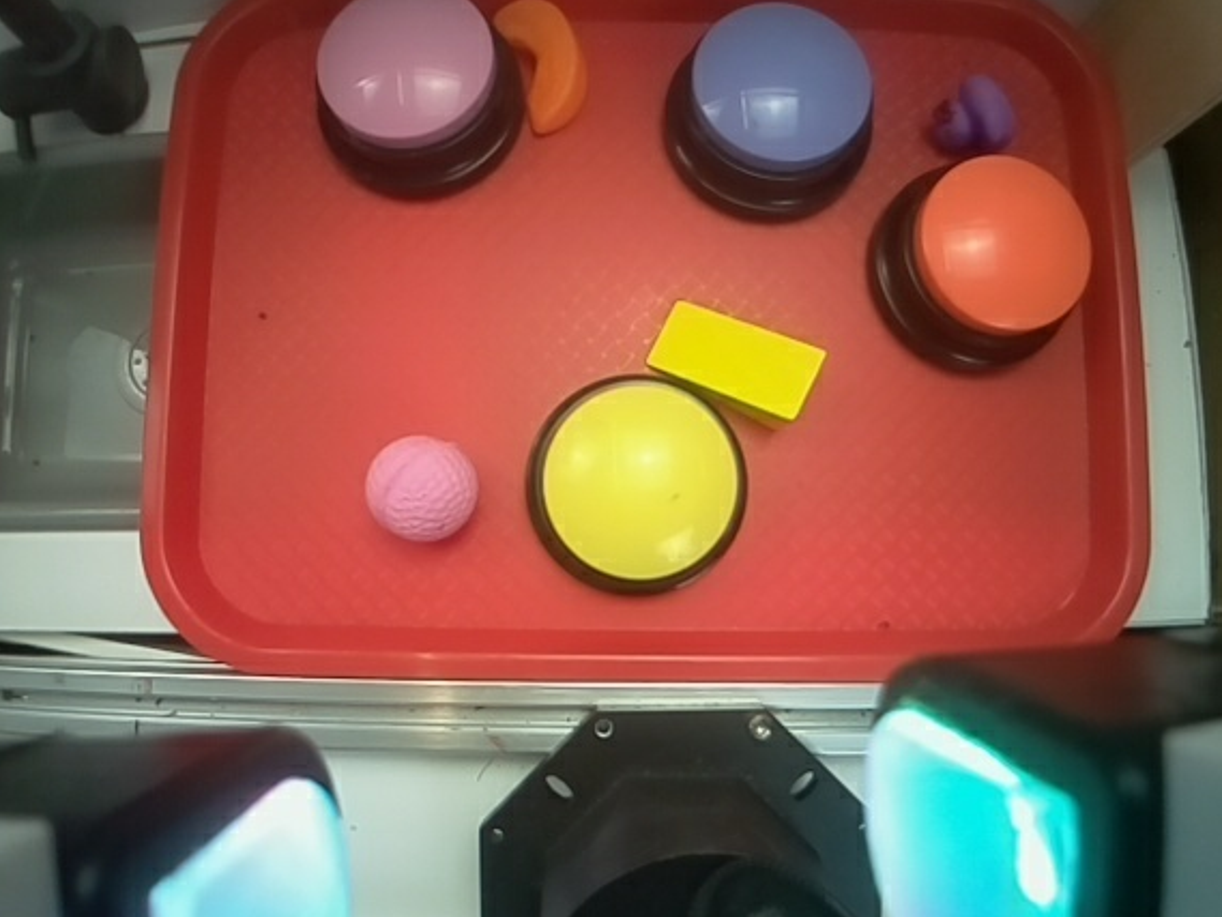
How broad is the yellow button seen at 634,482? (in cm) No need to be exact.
The yellow button seen at 634,482 is roughly 7 cm across.
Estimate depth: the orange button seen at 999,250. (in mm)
The distance from the camera to the orange button seen at 999,250 is 264 mm.
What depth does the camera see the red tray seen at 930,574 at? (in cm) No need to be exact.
Seen from the camera, the red tray seen at 930,574 lies at a depth of 29 cm.
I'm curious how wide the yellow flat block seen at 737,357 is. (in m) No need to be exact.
Side to side, the width of the yellow flat block seen at 737,357 is about 0.03 m.
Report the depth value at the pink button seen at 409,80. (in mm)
The pink button seen at 409,80 lies at roughly 270 mm from the camera.
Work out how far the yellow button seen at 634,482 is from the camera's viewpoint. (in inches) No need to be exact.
From where the picture was taken, the yellow button seen at 634,482 is about 10 in away.
